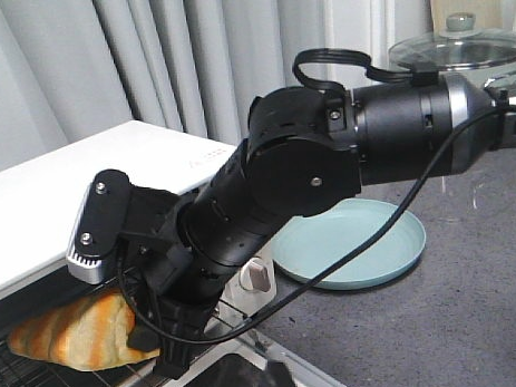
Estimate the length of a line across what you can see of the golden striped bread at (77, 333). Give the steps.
Actual size ≈ 6.0 cm
Opposite edges: (68, 305), (90, 370)
Size in the image = √((90 − 68)² + (370 − 305)²) = 69 px
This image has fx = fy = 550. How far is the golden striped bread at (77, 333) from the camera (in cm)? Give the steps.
Distance = focal length × actual size / size in the image = 550 × 6.0 / 69 = 47.8 cm
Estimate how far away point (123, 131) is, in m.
0.591
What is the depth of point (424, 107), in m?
0.276
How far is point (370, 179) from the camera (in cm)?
29.0
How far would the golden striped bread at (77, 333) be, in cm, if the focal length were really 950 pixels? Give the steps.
Distance = focal length × actual size / size in the image = 950 × 6.0 / 69 = 82.6 cm
